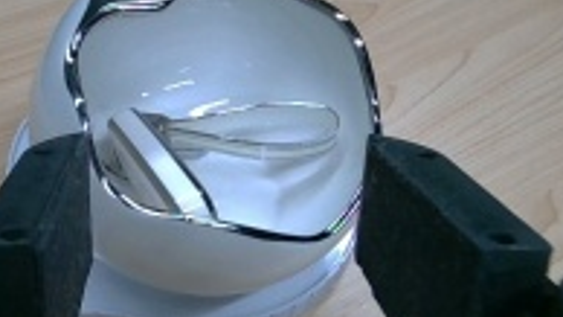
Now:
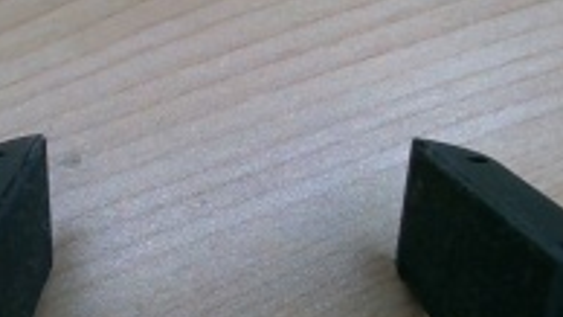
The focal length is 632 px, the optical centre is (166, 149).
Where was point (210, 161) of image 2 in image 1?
out of view
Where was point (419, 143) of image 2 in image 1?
on the gripper
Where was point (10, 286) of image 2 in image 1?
on the gripper
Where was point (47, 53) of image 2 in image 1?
out of view
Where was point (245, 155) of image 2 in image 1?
out of view
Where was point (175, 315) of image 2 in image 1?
out of view
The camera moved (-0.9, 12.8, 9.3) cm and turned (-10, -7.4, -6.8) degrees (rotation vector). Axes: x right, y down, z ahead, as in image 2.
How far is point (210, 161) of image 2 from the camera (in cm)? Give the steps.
Match in image 1: out of view, so can't triangulate
Depth by eye ≈ 11.6 cm
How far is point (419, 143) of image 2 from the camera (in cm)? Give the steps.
Match in image 1: it moves with the camera, so can't triangulate
Depth by eye ≈ 8.9 cm
